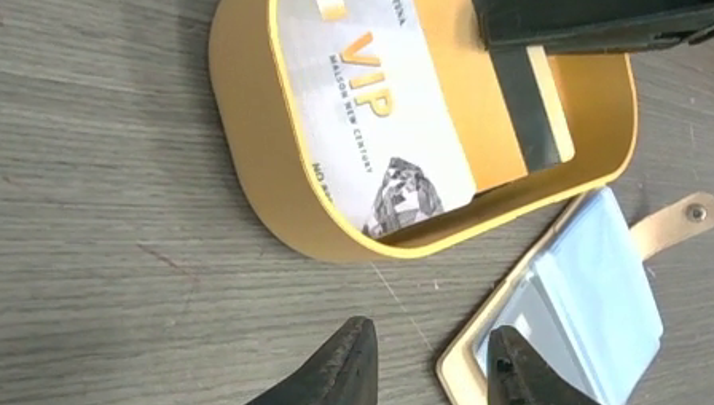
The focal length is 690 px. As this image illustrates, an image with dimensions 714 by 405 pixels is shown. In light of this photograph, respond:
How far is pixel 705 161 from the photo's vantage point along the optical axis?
0.45m

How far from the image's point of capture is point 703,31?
228 millimetres

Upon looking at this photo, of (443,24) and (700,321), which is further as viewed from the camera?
(700,321)

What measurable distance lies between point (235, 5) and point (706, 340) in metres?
0.36

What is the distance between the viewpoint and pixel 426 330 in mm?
262

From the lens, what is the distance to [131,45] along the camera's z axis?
0.676 feet

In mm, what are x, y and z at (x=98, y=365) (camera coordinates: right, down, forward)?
(-67, 43, 187)

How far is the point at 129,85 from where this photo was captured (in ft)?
0.67

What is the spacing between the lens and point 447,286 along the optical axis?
0.27 m

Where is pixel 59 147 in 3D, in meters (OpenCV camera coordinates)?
(-0.076, -0.014, 0.190)

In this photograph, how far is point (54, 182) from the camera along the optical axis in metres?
0.19

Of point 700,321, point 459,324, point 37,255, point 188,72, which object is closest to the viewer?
point 37,255

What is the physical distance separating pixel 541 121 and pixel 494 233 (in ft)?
0.25

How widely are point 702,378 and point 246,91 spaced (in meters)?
0.35

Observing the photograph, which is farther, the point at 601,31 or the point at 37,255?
the point at 601,31

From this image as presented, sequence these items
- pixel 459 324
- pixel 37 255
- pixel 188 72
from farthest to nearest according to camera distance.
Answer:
1. pixel 459 324
2. pixel 188 72
3. pixel 37 255

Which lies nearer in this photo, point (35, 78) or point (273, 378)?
point (35, 78)

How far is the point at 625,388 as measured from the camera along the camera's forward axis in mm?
333

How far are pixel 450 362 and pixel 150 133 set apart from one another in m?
0.14

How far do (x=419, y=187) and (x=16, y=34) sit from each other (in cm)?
12.2

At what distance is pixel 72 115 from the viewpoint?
0.19 metres

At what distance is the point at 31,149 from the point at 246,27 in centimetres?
6.3

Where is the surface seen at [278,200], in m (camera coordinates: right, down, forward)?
(-0.022, 0.000, 0.202)
